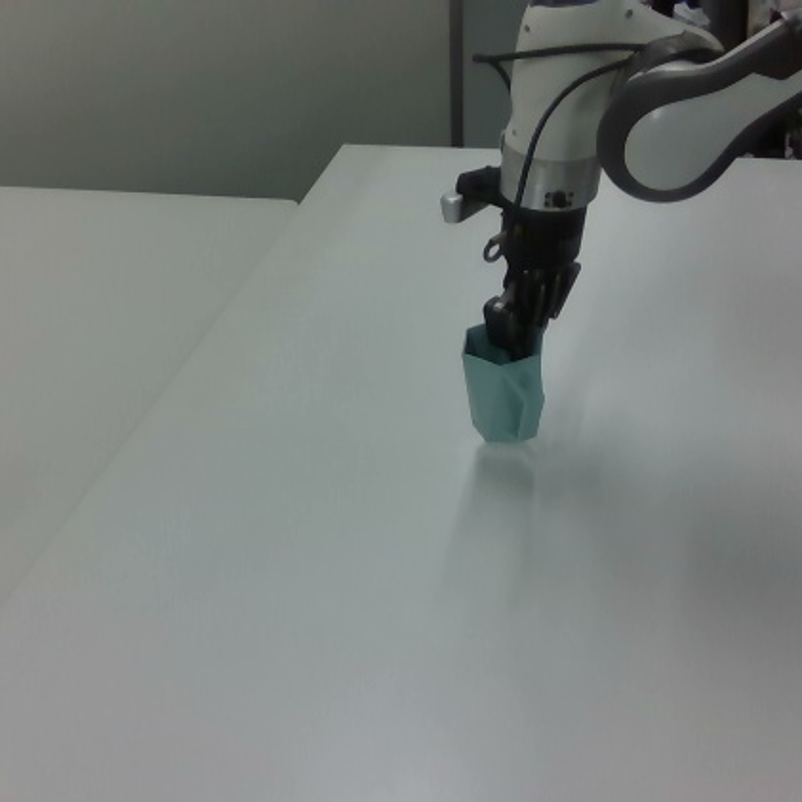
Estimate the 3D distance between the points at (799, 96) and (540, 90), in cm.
20.3
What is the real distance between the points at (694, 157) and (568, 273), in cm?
27.1
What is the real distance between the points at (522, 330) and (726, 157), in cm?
28.0
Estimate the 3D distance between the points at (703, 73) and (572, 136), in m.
0.140
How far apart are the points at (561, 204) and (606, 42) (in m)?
0.137
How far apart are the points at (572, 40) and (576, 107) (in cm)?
5.5
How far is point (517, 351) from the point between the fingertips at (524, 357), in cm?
2.1
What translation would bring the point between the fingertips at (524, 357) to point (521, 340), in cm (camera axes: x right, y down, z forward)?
-1.0, -1.4, -3.1
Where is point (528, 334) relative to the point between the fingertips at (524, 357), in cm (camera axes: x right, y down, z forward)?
-0.4, -1.9, -3.9
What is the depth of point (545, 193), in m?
1.010
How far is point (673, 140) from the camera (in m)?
0.867
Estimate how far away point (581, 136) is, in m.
0.981
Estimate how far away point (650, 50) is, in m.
0.930
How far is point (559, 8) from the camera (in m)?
0.924
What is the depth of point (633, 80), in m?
0.899
